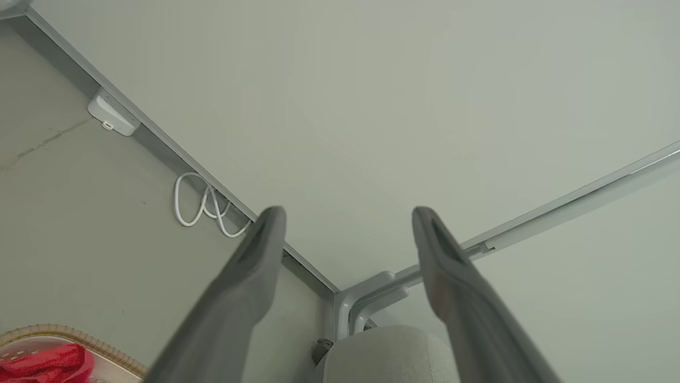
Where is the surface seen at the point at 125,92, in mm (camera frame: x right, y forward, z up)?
(-416, 682, 194)

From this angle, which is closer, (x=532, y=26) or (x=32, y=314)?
(x=32, y=314)

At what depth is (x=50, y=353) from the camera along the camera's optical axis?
33.1cm

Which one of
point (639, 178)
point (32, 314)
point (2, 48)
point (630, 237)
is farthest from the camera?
point (630, 237)

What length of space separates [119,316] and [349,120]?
51.8 cm

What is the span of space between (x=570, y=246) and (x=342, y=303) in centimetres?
61.8

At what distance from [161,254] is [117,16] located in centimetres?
43.3

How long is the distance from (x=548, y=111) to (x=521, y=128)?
2.23 inches

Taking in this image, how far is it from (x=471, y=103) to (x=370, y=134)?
0.676 feet

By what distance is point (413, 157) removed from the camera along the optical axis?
722 millimetres

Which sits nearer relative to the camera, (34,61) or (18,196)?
(18,196)

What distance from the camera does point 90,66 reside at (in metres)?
0.657

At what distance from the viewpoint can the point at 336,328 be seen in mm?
916

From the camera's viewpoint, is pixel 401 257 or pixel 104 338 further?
pixel 401 257

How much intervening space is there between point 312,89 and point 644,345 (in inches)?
51.84

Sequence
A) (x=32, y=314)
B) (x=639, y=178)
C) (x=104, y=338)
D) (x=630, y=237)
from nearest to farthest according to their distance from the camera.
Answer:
(x=32, y=314)
(x=104, y=338)
(x=639, y=178)
(x=630, y=237)

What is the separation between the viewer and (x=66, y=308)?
0.500 m

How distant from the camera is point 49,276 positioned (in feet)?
1.649

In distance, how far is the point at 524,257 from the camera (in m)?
0.860

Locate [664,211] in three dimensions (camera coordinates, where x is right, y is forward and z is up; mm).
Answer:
(772, 747, -48)

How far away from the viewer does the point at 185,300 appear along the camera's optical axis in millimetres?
659

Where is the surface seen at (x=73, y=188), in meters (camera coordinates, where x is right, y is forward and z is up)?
(-0.452, 0.596, 0.005)

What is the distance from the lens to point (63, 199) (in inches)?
22.60
